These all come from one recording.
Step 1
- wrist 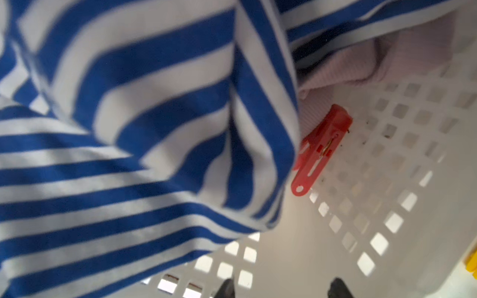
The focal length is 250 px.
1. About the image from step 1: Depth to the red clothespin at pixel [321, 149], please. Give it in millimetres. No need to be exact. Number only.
149
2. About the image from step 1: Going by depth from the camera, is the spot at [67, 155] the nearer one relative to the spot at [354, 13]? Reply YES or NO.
NO
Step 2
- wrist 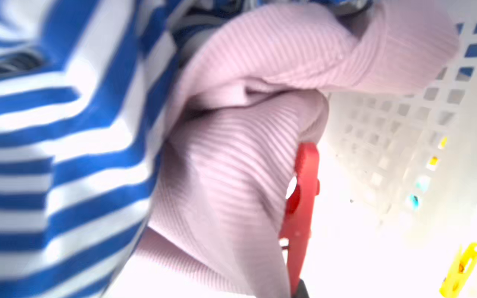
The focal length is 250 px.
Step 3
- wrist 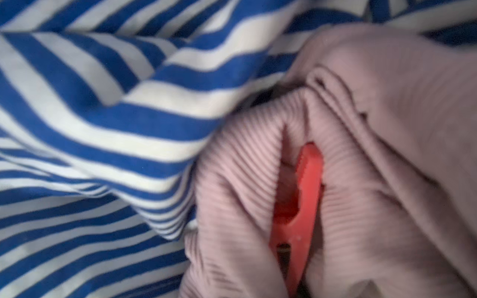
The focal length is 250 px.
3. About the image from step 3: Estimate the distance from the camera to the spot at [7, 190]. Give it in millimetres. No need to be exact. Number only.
106
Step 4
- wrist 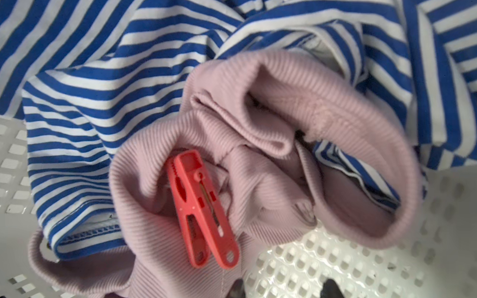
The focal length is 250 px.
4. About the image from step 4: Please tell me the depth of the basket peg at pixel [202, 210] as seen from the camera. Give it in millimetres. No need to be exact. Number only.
114
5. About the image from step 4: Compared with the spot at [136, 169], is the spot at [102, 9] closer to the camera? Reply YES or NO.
NO
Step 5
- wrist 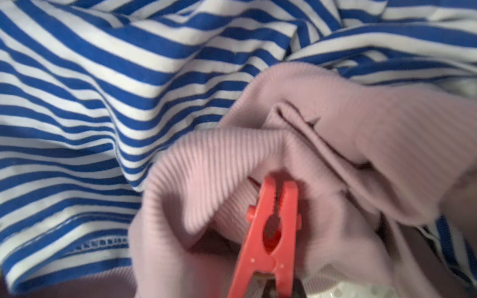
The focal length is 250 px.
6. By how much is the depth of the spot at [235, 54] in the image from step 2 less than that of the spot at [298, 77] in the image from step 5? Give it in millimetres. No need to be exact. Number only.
25
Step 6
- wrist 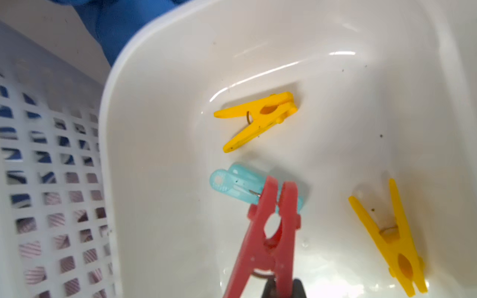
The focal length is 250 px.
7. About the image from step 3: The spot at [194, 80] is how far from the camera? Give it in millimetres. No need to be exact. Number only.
63
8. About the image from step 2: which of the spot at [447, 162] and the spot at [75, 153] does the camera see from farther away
spot at [447, 162]
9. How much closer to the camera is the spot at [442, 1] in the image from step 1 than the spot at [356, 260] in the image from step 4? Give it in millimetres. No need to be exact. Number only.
93
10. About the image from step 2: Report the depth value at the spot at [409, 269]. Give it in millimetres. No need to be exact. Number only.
109
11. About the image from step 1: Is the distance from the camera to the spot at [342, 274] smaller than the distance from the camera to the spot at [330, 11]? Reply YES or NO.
NO
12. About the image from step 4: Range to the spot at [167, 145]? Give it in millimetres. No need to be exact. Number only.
119
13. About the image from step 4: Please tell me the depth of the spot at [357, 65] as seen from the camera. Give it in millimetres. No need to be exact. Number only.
90
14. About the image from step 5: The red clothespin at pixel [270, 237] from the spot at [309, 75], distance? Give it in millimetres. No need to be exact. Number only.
53
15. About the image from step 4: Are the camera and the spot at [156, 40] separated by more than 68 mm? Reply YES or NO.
YES
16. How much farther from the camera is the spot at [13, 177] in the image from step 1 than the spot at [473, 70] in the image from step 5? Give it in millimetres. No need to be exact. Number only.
28
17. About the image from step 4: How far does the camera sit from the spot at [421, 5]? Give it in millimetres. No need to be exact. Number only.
89
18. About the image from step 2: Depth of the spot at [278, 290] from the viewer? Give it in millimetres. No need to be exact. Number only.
75
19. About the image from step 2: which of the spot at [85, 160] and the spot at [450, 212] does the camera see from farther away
spot at [450, 212]
